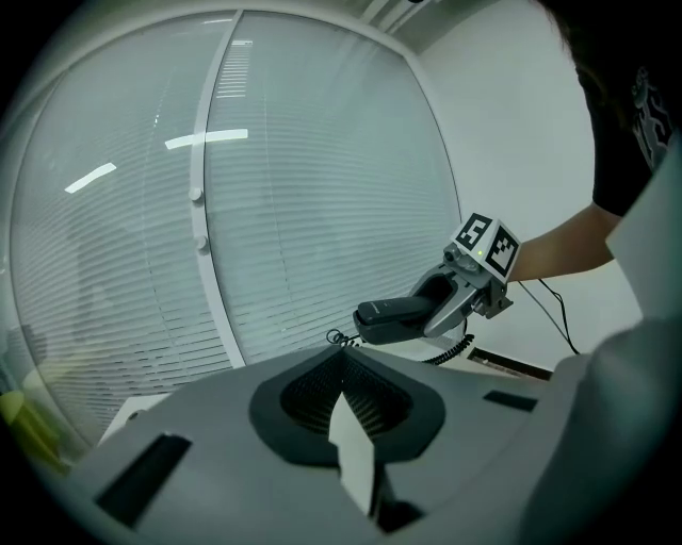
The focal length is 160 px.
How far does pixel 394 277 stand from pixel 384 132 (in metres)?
0.564

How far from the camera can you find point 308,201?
1.293ft

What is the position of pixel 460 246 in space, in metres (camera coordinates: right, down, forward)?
(0.182, -0.038, 0.212)

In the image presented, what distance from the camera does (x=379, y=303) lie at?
0.771ft

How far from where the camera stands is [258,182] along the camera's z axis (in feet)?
1.086

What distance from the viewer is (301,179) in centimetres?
37.9

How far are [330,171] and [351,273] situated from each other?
0.985 ft

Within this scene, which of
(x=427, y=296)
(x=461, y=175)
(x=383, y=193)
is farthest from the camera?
(x=461, y=175)

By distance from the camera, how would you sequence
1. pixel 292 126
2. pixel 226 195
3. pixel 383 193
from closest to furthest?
1. pixel 226 195
2. pixel 292 126
3. pixel 383 193

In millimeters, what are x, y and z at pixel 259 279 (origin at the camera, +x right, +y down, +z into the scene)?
(-192, 19, 351)

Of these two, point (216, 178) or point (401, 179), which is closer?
point (216, 178)

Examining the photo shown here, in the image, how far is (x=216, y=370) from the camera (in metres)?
0.292

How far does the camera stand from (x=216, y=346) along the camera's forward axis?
0.299 metres

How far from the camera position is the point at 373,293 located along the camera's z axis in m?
0.512

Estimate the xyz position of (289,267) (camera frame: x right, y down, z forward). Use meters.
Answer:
(-0.129, -0.009, 0.384)

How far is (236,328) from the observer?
0.324 meters

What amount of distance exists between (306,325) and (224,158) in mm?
471

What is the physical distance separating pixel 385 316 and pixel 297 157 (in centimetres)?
43.8

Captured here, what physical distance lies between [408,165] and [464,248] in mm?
550

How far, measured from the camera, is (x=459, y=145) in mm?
656

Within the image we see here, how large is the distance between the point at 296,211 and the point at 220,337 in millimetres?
356

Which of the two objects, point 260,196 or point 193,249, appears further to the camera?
point 260,196

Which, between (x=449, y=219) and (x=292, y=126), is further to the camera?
(x=449, y=219)
